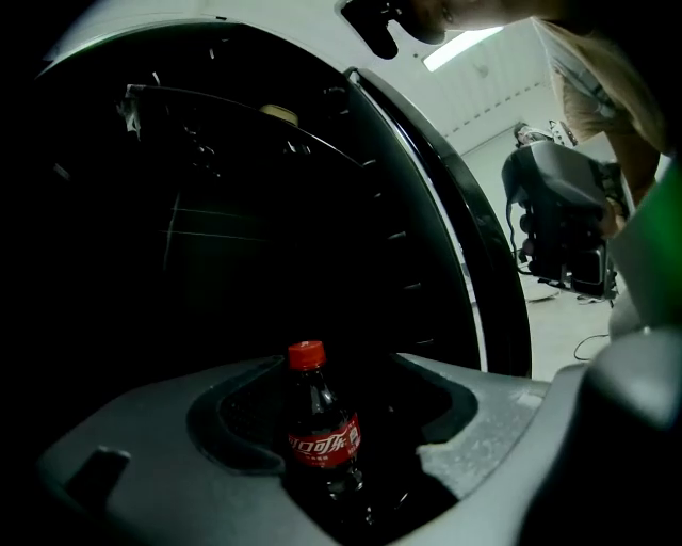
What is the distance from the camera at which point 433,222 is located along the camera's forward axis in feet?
0.567

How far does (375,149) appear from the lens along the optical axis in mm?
224

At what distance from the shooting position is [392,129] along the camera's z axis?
0.208 m

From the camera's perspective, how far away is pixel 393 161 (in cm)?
20.4

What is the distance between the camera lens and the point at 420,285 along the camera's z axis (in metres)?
0.184

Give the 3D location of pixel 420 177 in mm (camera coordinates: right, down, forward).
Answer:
(105, -130, 182)

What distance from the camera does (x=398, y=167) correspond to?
201mm

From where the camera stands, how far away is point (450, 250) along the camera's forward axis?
16.1 cm

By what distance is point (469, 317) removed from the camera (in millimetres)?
147

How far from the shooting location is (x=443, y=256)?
0.545 ft
